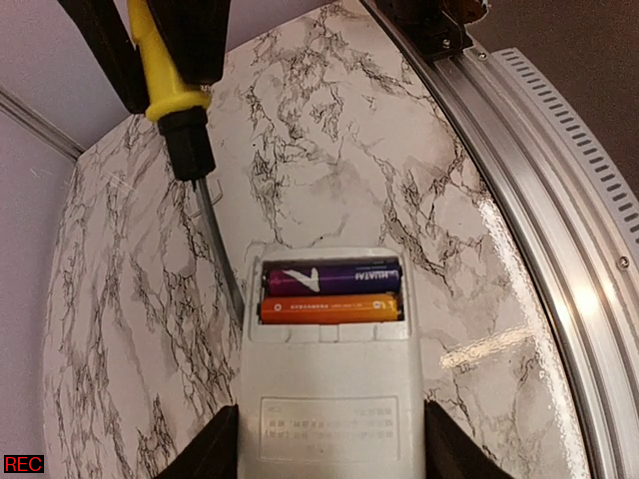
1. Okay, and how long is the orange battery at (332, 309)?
I'd say 1.7 inches.
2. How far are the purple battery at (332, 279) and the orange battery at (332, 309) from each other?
I get 0.4 inches.
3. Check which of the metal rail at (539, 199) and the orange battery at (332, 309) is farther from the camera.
Probably the metal rail.
